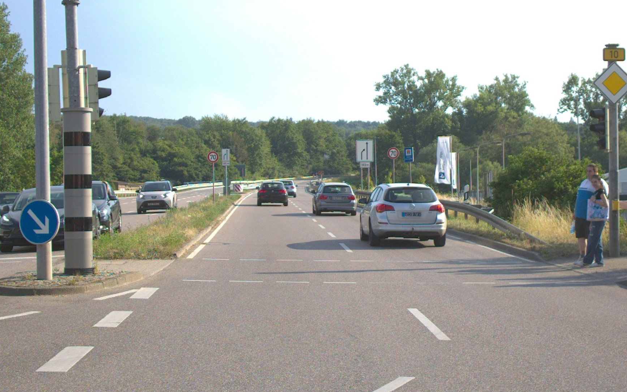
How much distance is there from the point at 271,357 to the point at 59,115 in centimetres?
886

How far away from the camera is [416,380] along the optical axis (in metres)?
9.48

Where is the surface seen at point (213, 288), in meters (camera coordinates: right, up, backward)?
(-1.39, -1.28, -17.19)

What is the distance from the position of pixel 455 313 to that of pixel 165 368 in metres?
5.22

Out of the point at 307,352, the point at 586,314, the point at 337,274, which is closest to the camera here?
the point at 307,352

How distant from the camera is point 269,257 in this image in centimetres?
2395

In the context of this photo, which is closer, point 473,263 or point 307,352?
point 307,352

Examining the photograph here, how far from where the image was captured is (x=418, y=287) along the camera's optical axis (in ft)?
58.8

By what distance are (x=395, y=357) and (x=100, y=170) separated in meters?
7.92

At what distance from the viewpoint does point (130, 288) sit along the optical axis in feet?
54.9

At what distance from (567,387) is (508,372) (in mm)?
810

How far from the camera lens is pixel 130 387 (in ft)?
30.0

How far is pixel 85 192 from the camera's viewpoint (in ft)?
57.2

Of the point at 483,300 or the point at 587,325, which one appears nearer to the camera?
the point at 587,325

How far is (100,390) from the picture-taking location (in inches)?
352

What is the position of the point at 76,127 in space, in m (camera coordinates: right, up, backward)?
(-3.35, 0.96, -17.45)

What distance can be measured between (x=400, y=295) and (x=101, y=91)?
18.6 feet

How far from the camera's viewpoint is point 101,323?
12.9 m

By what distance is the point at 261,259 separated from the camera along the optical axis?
2332 centimetres

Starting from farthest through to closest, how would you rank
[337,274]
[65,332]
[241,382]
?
1. [337,274]
2. [65,332]
3. [241,382]

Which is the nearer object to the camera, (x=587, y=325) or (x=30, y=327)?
(x=30, y=327)

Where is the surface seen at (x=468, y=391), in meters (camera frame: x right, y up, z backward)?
(1.12, -1.40, -8.96)

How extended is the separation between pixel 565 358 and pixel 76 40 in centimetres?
1043
